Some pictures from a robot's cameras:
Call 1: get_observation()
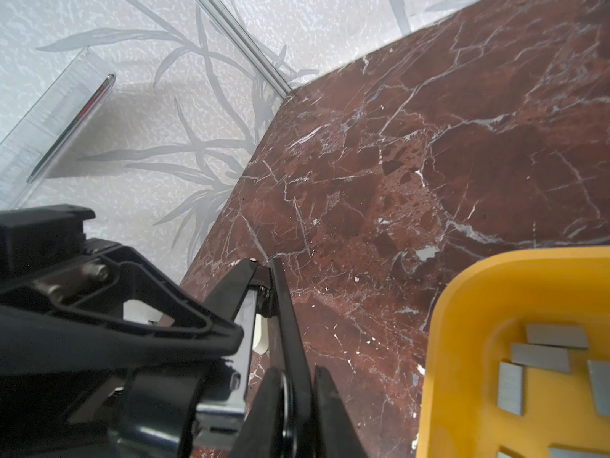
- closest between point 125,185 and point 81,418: Point 81,418.
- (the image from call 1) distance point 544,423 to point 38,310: 25.7 cm.
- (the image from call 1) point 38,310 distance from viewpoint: 8.3 cm.
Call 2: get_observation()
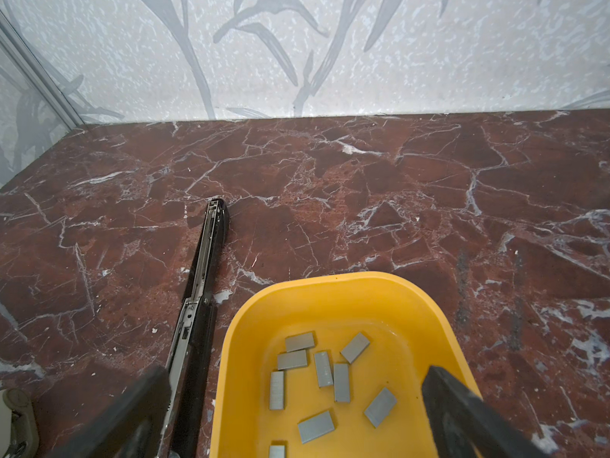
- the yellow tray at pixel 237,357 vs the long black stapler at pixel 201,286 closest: The yellow tray.
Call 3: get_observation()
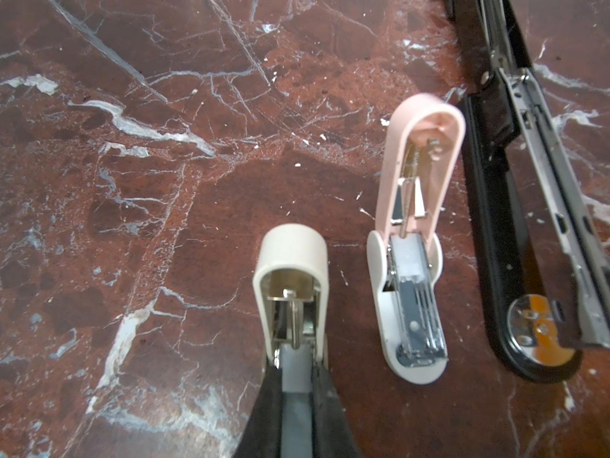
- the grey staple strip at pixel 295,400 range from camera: 8.3 cm.
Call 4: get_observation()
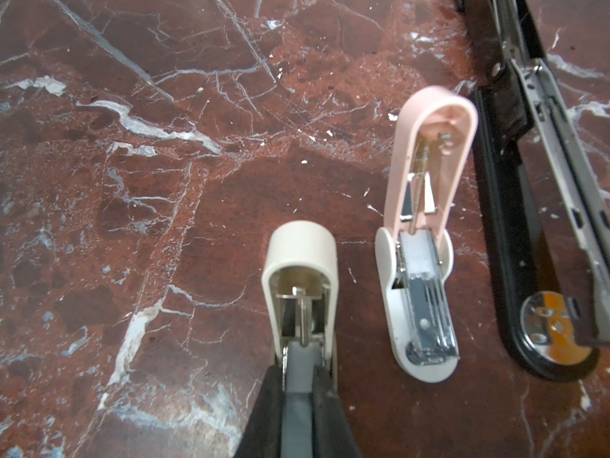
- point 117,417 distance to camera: 12.1 cm.
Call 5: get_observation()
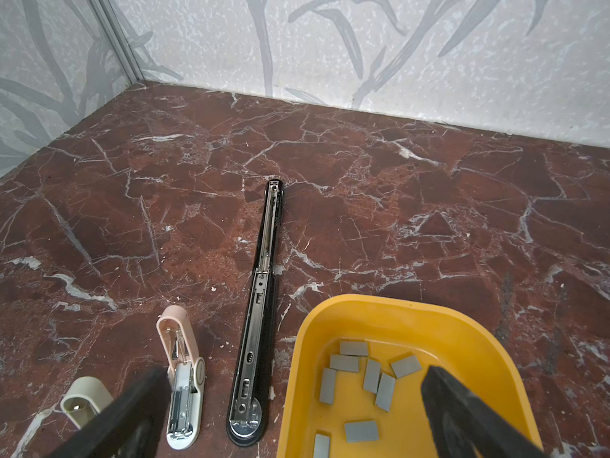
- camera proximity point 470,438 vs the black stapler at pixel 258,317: Point 470,438.
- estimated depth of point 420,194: 39.0 cm.
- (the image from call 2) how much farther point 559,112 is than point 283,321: 19.2 cm.
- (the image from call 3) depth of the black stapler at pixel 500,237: 13.6 cm.
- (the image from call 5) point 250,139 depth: 48.4 cm.
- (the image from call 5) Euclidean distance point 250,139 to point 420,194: 30.9 cm.
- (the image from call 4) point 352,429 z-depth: 11.7 cm.
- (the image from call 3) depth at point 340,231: 14.9 cm.
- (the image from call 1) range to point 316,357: 28.3 cm.
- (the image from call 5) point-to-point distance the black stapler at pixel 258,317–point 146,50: 71.5 cm.
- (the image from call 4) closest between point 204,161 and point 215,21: Point 204,161.
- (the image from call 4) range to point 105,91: 19.2 cm.
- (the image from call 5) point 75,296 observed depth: 30.5 cm.
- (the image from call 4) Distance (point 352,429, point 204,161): 16.1 cm.
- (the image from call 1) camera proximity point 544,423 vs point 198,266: Point 544,423.
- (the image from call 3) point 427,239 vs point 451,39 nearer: Point 427,239.
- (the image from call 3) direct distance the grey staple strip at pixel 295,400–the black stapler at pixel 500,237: 12.5 cm.
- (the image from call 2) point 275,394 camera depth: 21.8 cm.
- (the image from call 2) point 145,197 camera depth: 41.5 cm.
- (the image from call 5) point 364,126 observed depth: 49.3 cm.
